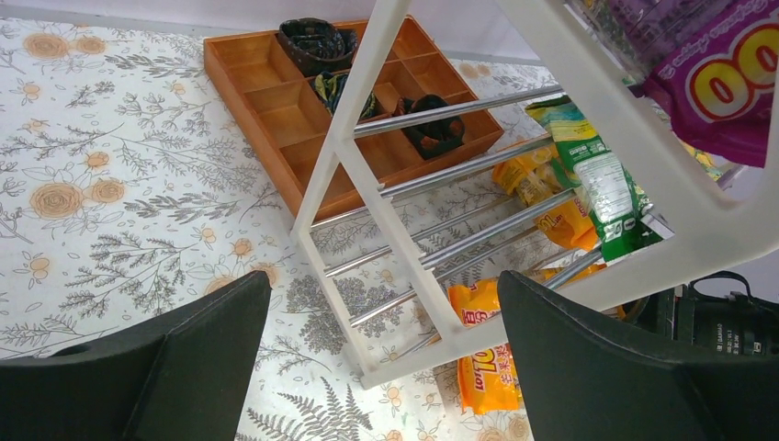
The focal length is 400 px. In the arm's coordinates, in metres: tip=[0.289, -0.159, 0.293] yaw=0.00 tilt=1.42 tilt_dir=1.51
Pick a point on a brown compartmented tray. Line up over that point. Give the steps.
Brown compartmented tray: at (279, 112)
Where the gripper would land: (278, 383)
Gap right in the image ≈ -0.048 m
Gap up in the image ≈ 0.327 m
Image right, in the arm's axes = (cos(yaw), sin(yaw)) = (cos(0.00), sin(0.00)) = (1.000, 0.000)
Image up, in the arm's axes = (-sin(yaw), cos(yaw)) = (0.000, 1.000)
Move = gap right × image right + gap up × image up = -0.048 × (1.000, 0.000) + 0.327 × (0.000, 1.000) = (-0.048, 0.327) m
New position = tip + move = (0.289, -0.159) + (-0.048, 0.327) = (0.241, 0.168) m
Distance to move = √((-0.048)² + 0.327²) = 0.331 m
Lined up before moving (within 0.02 m)? 0.331 ≥ 0.02, so no
